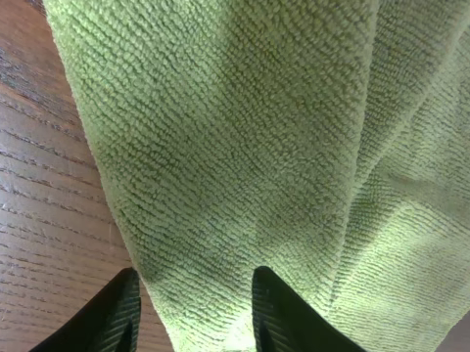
Should the TCP slide left or right to align with the green cloth located at column 296, row 120? -> For alignment with the green cloth located at column 296, row 120, the direction of travel is right.
In image space from the wrist cam, does the gripper go up or down toward the green cloth located at column 296, row 120? -> Seen from the hand camera, aiming at the green cloth located at column 296, row 120 calls for a shift up.
How far is it, along the gripper's heading, from the fingertips to the green cloth located at column 296, row 120? Give it in meters. -> Along the gripper's pointing direction, the green cloth located at column 296, row 120 lies ahead of the fingertips by 0.020m.
